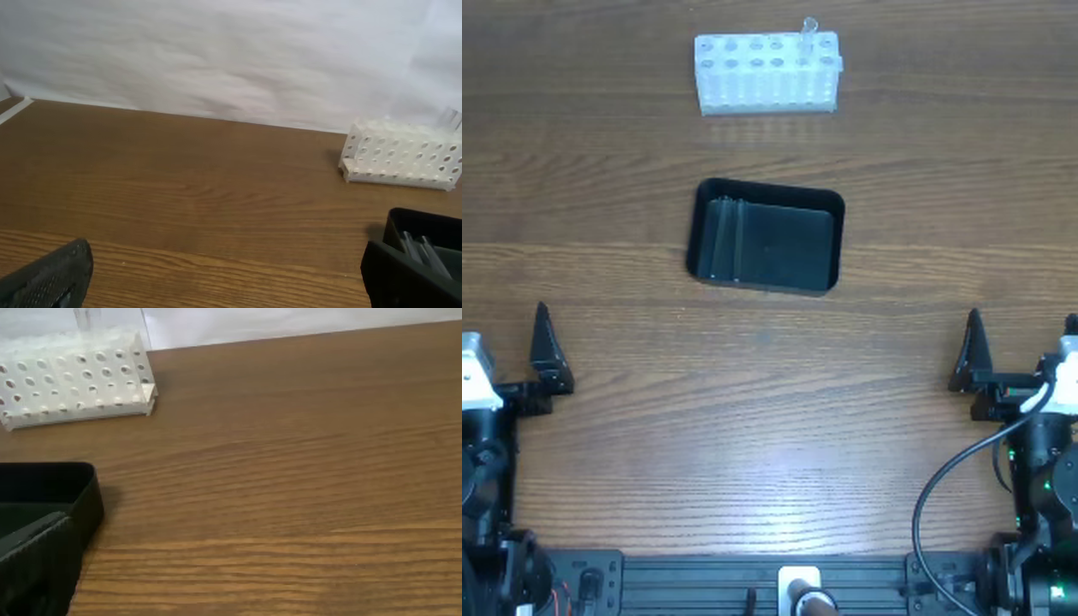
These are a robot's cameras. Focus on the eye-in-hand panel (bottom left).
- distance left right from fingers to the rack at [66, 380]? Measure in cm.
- Left by 24.2 centimetres
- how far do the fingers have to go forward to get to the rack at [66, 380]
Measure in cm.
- Approx. 34.2 centimetres
